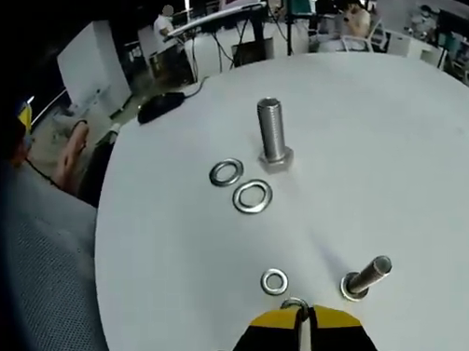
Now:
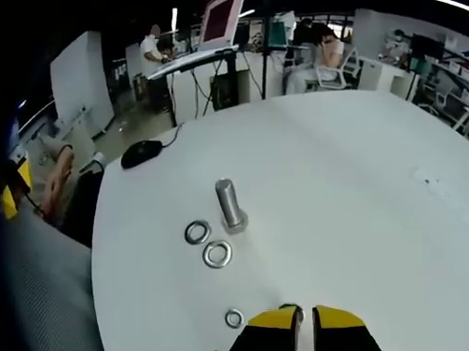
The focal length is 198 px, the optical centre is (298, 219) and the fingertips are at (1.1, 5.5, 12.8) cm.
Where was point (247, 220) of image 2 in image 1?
[292, 156]
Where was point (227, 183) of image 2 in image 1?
[272, 103]
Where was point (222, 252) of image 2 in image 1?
[258, 194]
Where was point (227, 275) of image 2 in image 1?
[264, 222]
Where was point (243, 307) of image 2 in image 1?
[286, 265]
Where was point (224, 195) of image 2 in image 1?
[267, 117]
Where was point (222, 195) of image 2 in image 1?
[265, 116]
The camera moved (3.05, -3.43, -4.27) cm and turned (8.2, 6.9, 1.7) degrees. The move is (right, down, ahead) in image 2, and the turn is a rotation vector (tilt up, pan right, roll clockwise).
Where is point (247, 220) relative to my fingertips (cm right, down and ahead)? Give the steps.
Same point in image 1: (292, 156)
Lens distortion: small
Without the rotation = (292, 156) rotated by (-8.2, -6.9, -1.7) degrees = (267, 186)
Disparity in y = 186 - 220 = -34 px
Pixels from centre = 186 - 219 = -33 px
Depth = (focal length * move down - pixels from centre * move ahead) / disparity = (198 * (-3.43) - (-33) * (-4.27)) / (-34) = (-679.14 - 140.91) / (-34) = -820.05 / (-34) = 24.1 cm
Right of the camera: about -6.4 cm
Down from the camera: about 0.1 cm
Offset = (right, down, depth) - fingertips = (-6.4, 0.1, 24.1) - (1.1, 5.5, 12.8) = (-7.5, -5.4, 11.3) cm
Between the fingers? no
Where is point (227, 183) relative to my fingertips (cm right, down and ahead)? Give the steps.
Same point in image 1: (272, 103)
Lens distortion: too large to triangulate
Depth by eye: about 18.2 cm
Right of the camera: about -7.0 cm
Down from the camera: about -3.5 cm
Offset = (right, down, depth) - fingertips = (-7.0, -3.5, 18.2) - (1.1, 5.5, 12.8) = (-8.1, -9.0, 5.4) cm
Between the fingers? no
